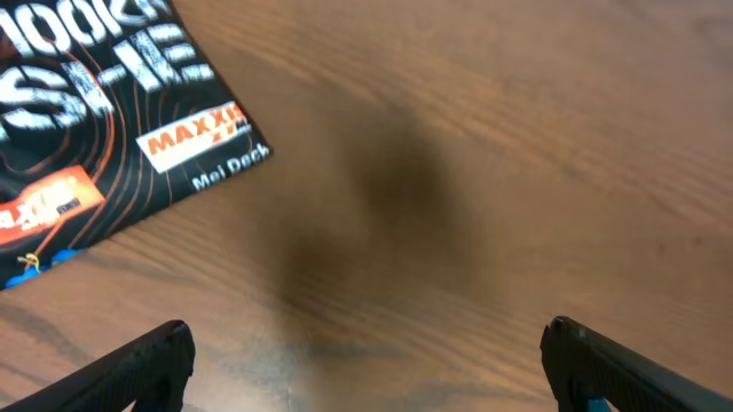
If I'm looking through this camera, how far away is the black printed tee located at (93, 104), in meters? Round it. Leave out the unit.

0.24

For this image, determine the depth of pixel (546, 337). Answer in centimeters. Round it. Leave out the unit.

10

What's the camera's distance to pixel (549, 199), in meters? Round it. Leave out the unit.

0.31

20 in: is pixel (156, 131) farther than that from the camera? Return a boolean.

False

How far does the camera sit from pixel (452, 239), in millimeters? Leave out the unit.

285

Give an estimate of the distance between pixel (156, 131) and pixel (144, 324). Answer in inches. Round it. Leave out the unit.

5

